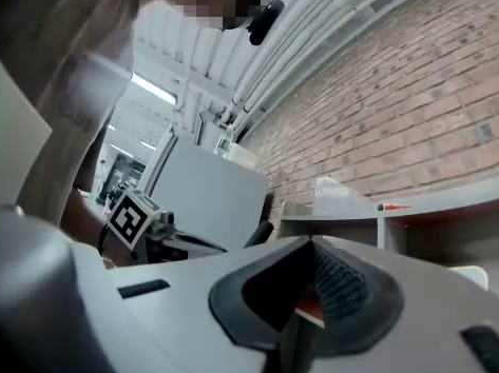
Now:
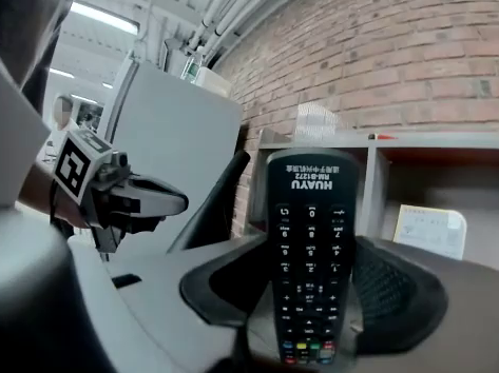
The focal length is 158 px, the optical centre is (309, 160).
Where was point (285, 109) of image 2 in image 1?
[306, 179]
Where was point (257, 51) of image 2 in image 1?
[280, 126]
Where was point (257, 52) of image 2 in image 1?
[281, 127]
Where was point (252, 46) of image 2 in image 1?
[276, 122]
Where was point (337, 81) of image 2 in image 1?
[350, 152]
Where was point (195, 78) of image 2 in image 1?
[226, 152]
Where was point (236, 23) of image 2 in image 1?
[262, 101]
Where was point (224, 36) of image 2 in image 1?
[251, 112]
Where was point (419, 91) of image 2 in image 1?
[424, 152]
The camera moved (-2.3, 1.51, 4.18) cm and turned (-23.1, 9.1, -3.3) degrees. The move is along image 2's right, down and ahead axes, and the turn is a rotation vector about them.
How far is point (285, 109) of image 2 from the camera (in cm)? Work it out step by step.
In image 1: (306, 179)
Lens distortion: small
Without the rotation = (306, 179) rotated by (23.1, -9.1, 3.3) degrees = (280, 113)
Shift in x = 280 − 285 = -5 px, too small to triangulate
Depth by eye ≈ 64.0 cm
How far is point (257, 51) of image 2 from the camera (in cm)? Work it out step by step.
In image 1: (280, 126)
Lens distortion: too large to triangulate
Depth by eye ≈ 100.7 cm
